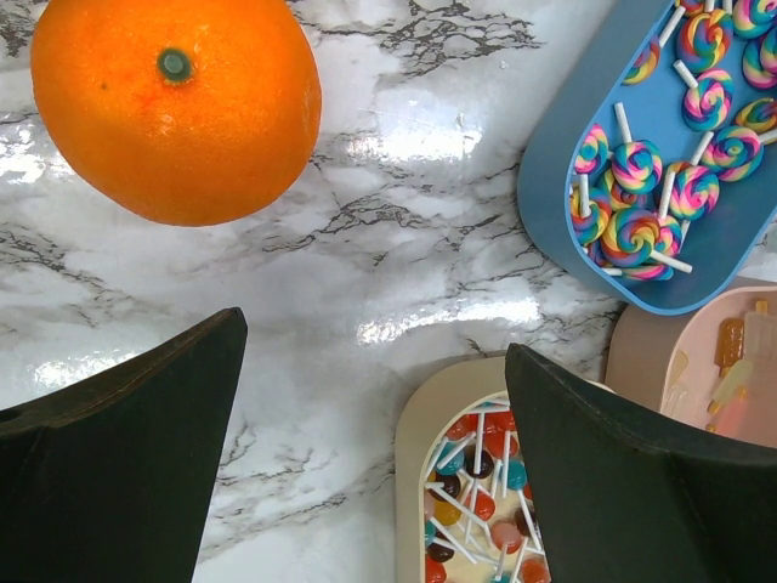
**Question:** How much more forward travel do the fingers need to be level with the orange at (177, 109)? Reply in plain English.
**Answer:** The orange at (177, 109): 2cm.

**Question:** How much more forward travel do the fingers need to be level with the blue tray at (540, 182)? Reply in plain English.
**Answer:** The blue tray at (540, 182): 7cm.

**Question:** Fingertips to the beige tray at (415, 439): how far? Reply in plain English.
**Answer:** Approximately 6cm.

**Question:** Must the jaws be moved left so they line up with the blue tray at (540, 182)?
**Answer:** No.

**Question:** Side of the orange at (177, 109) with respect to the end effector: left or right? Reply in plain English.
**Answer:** I'd say left.

